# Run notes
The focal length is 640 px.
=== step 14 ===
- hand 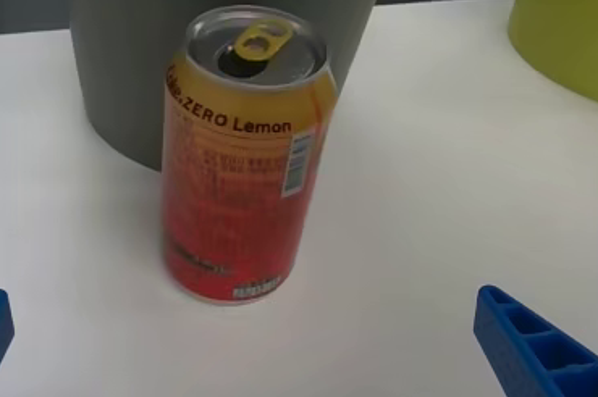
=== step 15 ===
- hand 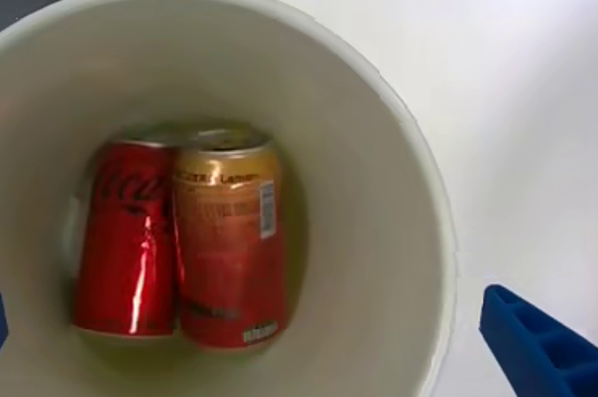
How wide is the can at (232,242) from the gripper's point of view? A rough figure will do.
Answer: 63 mm
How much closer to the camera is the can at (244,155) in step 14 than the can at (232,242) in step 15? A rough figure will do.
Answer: 126 mm
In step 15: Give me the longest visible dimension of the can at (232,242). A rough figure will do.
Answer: 121 mm
